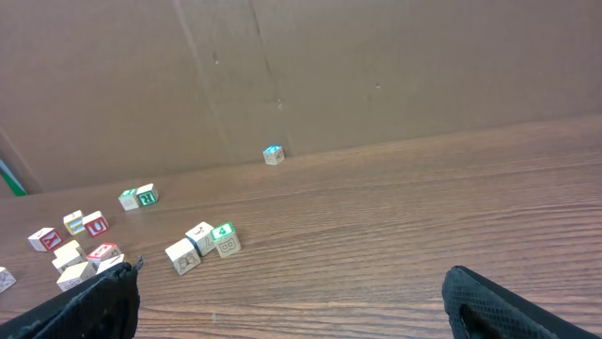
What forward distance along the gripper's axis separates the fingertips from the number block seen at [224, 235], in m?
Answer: 0.251
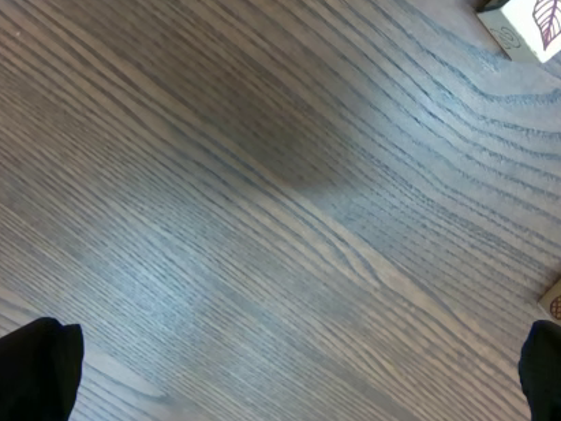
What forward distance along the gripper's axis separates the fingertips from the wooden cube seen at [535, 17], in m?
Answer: 0.120
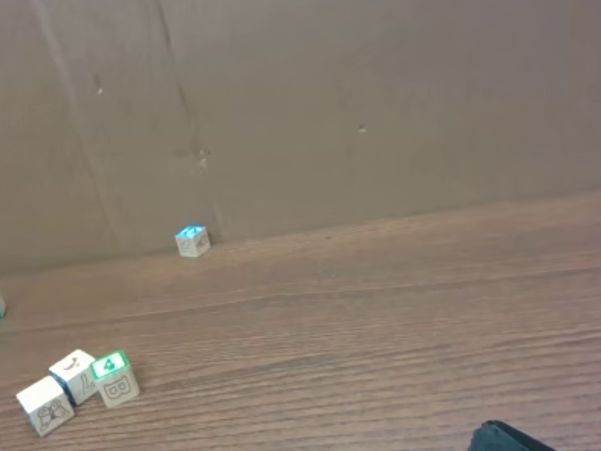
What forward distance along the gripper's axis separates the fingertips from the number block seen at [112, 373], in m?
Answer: 0.250
